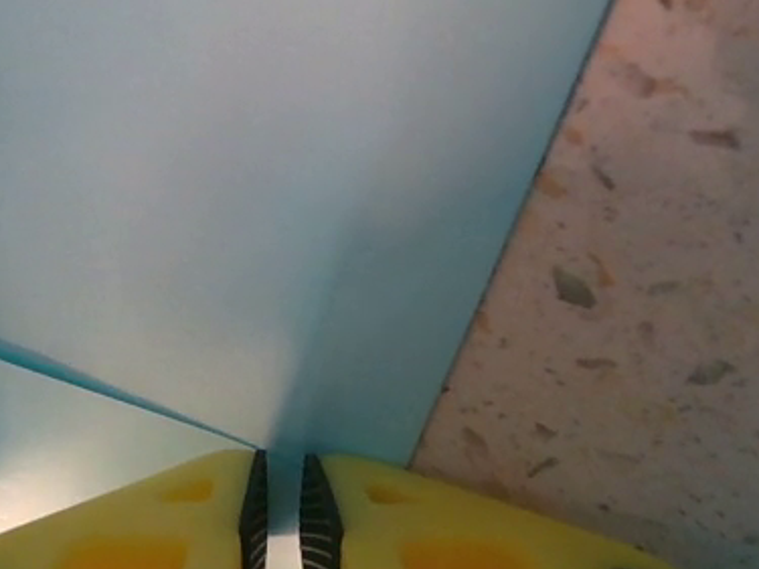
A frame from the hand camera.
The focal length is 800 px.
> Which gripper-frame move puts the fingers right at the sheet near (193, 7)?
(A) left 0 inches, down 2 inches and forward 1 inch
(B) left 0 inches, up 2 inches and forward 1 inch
B
